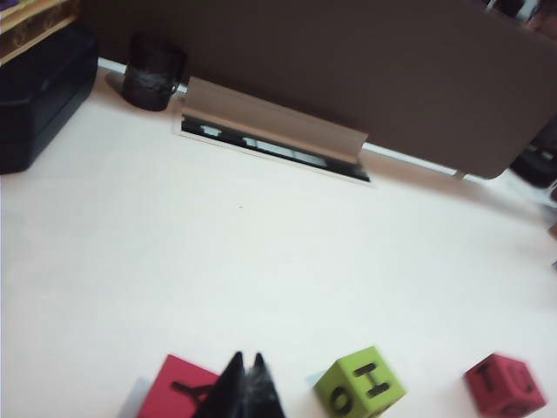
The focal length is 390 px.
Prompt: Checking: how far is the red block seen at <177, 392> from my camera right now? Answer in centimeters.
Response: Around 27.6 cm

Prompt: Range to the green block seen at <359, 394>? Answer in centimeters.
Response: Around 33.7 cm

Prompt: How far is the point at <88, 259> from me, looking through this camera? Answer in centimeters.
Response: Around 39.3 cm

Prompt: depth from camera for the point at <140, 98>
Answer in centimeters.
Response: Around 65.5 cm

Prompt: How far back from the lens is the point at <394, 47>? Answer in centimeters.
Response: Around 74.2 cm

